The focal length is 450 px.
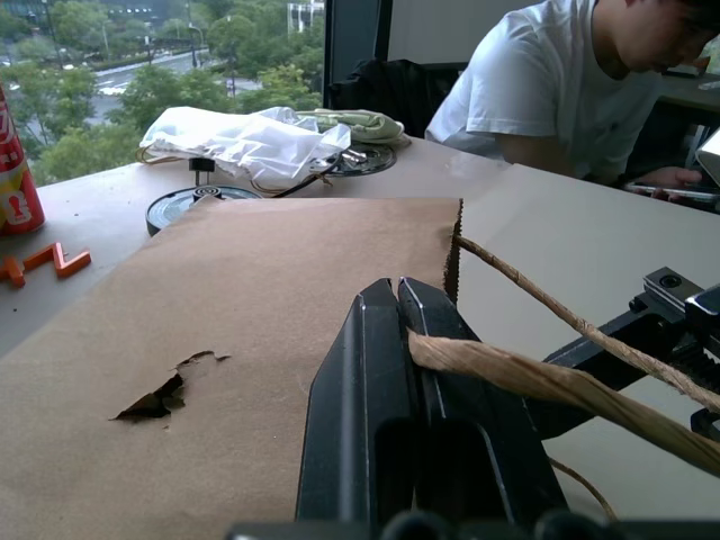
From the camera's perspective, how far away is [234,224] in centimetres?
19.7

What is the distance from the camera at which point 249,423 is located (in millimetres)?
97

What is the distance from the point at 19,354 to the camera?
13.2 cm

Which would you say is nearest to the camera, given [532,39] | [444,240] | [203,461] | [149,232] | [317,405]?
[317,405]

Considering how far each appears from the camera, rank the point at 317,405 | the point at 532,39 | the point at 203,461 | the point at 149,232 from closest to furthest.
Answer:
the point at 317,405 → the point at 203,461 → the point at 149,232 → the point at 532,39

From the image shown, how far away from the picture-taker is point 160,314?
0.457 feet

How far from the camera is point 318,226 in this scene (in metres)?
0.179

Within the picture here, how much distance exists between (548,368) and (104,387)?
0.354 feet

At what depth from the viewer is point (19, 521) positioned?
87 mm

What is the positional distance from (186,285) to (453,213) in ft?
0.324

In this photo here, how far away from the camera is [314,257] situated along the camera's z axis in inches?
6.22

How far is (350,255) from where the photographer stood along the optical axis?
153 millimetres

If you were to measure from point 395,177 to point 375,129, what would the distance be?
122 millimetres

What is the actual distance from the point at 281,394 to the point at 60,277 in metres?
0.341

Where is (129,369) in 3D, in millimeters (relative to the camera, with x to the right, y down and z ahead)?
(-62, 26, 119)

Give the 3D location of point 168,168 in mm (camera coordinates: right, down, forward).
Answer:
(-242, -137, 563)

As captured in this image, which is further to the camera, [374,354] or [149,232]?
[149,232]

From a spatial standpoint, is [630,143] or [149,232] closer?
[149,232]

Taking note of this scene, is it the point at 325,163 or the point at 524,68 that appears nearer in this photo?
the point at 325,163

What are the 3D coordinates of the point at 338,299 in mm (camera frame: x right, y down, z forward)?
(-6, 8, 132)

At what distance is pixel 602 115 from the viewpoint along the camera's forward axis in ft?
2.889

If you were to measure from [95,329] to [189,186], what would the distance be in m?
0.416

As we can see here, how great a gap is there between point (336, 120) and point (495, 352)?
27.20 inches
